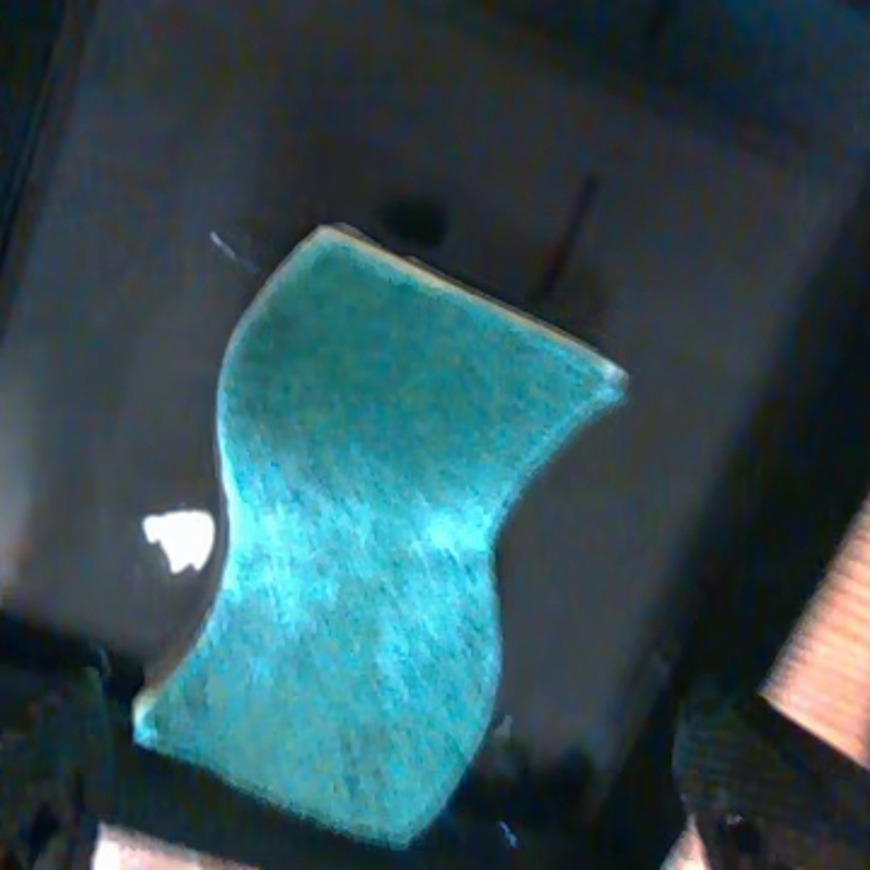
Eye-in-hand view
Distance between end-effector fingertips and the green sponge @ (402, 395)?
Looks like 2.7 in.
